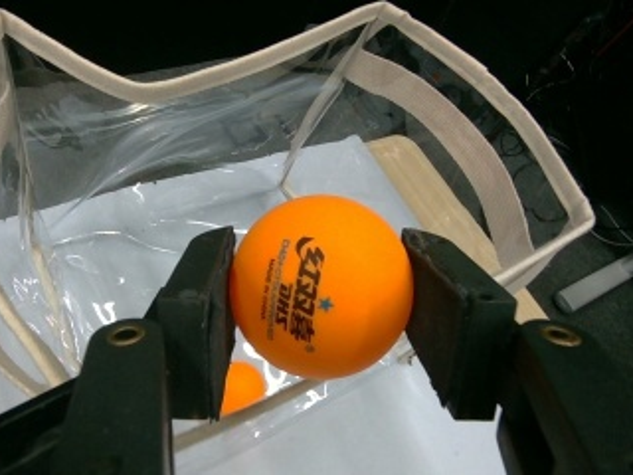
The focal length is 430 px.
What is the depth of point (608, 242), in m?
1.499
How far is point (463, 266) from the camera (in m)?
0.079
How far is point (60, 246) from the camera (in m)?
0.344
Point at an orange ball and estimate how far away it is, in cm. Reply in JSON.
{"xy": [319, 285], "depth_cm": 6.6}
